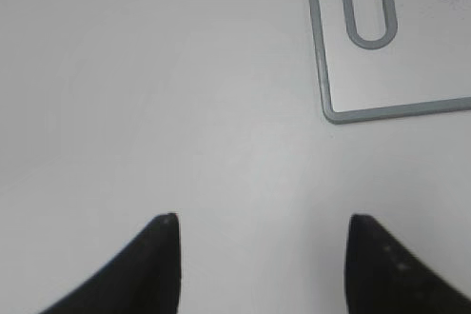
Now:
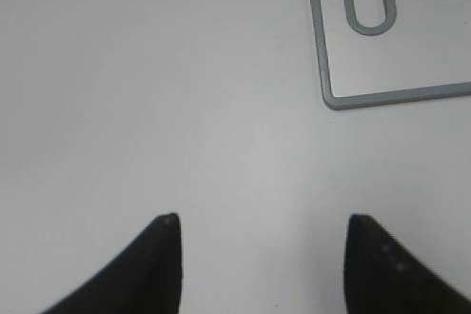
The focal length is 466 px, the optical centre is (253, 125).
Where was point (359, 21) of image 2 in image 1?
[359, 34]
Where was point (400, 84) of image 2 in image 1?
[400, 99]
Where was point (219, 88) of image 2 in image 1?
[218, 102]
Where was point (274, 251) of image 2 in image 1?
[274, 266]
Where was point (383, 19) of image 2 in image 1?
[384, 33]
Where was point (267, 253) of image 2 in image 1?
[268, 268]
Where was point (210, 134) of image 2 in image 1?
[210, 148]
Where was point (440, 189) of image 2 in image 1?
[439, 205]
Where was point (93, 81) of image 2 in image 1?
[92, 94]
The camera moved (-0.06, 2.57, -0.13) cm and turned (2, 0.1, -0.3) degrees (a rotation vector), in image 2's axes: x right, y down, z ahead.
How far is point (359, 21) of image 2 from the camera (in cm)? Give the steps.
In image 1: (359, 34)
Lens distortion: small
Without the rotation = (359, 34) rotated by (-2, -0.1, 0.3) degrees = (358, 51)
Disparity in y = 51 - 21 = 30 px
Pixels from centre = 51 - 125 = -74 px
Depth = (focal length * move down - pixels from centre * move ahead) / disparity = (466 * 2.57 - (-74) * (-0.13)) / 30 = (1197.62 - 9.62) / 30 = 1188 / 30 = 39.6 cm
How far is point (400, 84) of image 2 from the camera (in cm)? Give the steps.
In image 1: (400, 99)
Lens distortion: small
Without the rotation = (400, 99) rotated by (-2, -0.1, 0.3) degrees = (399, 116)
Disparity in y = 116 - 84 = 32 px
Pixels from centre = 116 - 125 = -9 px
Depth = (focal length * move down - pixels from centre * move ahead) / disparity = (466 * 2.57 - (-9) * (-0.13)) / 32 = (1197.62 - 1.17) / 32 = 1196.45 / 32 = 37.4 cm
